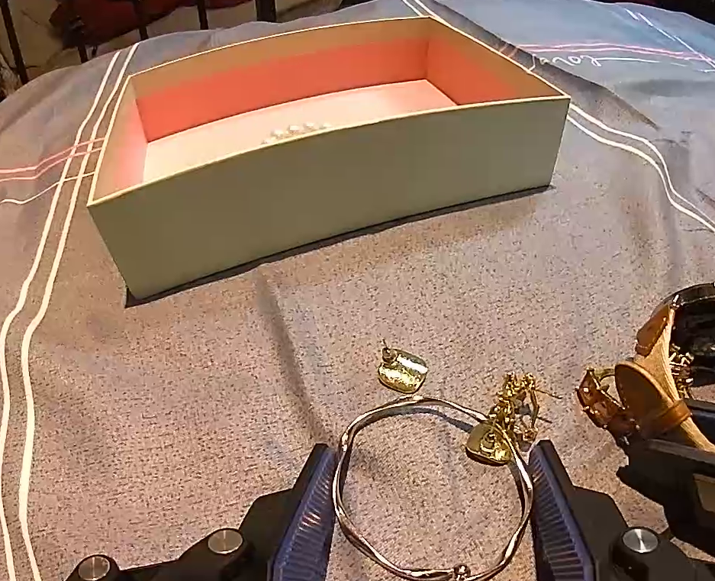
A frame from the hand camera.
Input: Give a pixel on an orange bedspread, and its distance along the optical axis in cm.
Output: I don't see an orange bedspread.
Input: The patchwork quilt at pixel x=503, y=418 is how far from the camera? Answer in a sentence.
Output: I'd need a view that shows the patchwork quilt, and this one doesn't.
